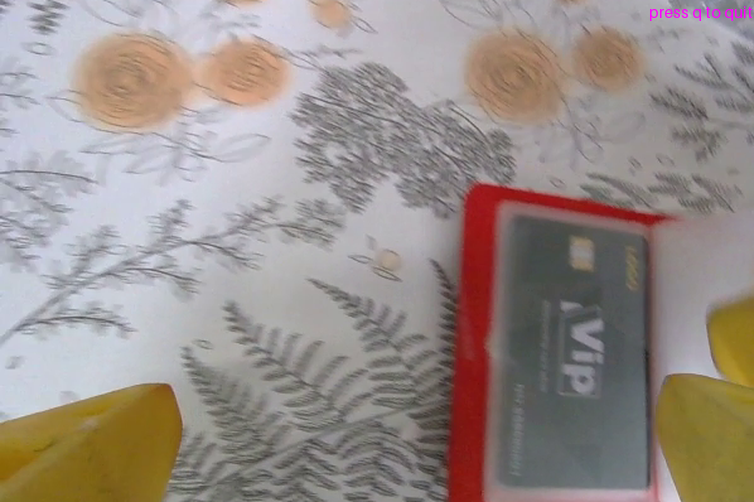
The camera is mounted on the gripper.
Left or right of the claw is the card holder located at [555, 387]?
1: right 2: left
1
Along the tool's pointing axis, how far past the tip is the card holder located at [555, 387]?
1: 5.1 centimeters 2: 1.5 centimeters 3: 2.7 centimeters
1
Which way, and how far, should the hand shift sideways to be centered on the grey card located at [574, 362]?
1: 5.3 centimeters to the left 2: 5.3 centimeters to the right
2
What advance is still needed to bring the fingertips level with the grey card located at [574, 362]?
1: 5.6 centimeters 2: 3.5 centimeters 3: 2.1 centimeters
1
